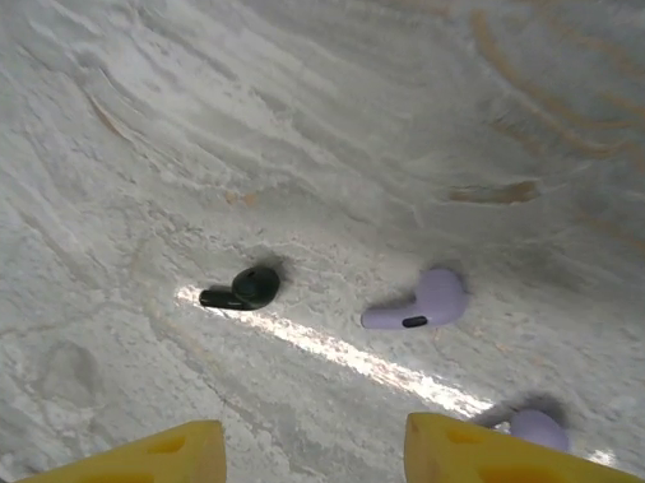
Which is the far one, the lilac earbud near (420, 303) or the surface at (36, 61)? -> The surface at (36, 61) is deeper.
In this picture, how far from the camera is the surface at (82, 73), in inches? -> Looks like 7.1 inches.
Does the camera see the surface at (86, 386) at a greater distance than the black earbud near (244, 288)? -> Yes
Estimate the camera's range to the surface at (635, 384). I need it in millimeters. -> The depth is 140 millimeters.
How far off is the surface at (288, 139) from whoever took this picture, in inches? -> 6.3 inches from the camera.
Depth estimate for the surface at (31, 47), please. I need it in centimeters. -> About 18.5 centimeters from the camera.
